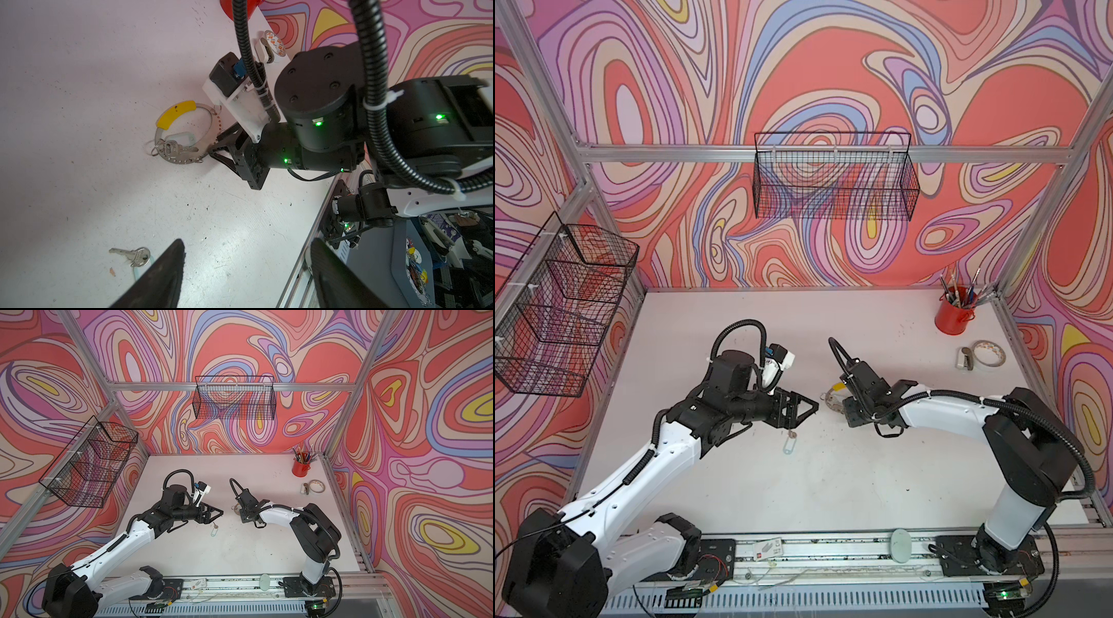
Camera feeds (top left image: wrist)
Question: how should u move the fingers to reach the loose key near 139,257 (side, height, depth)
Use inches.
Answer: left by 5.1, down by 4.4, forward by 2.8

